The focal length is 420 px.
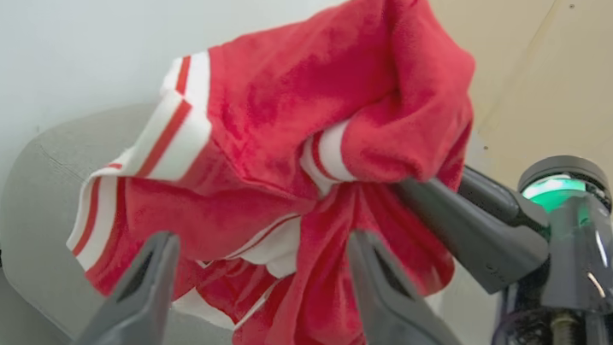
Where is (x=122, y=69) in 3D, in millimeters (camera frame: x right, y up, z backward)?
(-333, 188, -738)

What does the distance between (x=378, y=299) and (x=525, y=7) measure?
151.5 cm

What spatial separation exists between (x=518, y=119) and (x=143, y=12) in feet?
4.030

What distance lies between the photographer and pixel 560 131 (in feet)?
4.682

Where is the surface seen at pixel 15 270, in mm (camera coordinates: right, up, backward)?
(-399, -133, -516)

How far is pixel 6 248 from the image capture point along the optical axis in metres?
0.518

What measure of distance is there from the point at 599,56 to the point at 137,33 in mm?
1294

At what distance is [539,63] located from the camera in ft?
4.563

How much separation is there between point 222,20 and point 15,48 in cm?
47.9

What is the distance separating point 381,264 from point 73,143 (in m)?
0.544

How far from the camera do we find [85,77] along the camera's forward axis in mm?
668

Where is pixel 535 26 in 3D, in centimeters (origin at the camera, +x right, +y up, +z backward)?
(68.3, 43.7, -136.6)

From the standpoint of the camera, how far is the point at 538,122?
4.739 ft

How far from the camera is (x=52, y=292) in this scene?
0.486 metres

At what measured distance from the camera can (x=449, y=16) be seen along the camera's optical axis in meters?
1.447

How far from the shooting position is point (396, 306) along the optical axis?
0.267ft

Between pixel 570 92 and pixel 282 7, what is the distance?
918 millimetres

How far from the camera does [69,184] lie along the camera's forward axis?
0.470m
